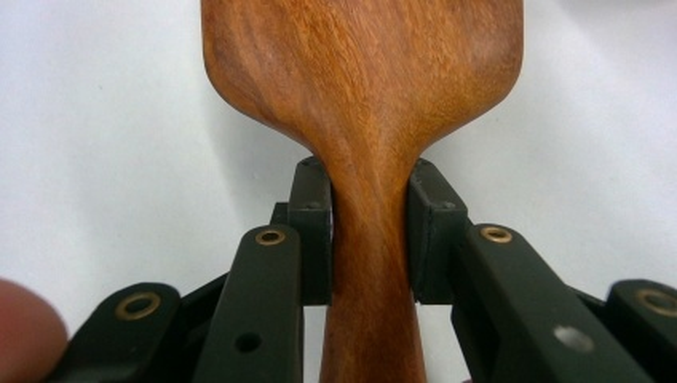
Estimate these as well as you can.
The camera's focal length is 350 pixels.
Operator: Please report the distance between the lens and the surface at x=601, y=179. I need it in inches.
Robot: 5.2
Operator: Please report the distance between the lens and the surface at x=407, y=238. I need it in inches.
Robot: 3.5
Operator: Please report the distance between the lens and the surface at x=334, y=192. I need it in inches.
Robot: 3.6
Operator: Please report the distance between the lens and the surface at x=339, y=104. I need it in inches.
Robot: 3.5
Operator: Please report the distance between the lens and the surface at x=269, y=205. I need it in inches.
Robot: 5.2
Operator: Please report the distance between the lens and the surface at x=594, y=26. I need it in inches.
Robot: 6.1
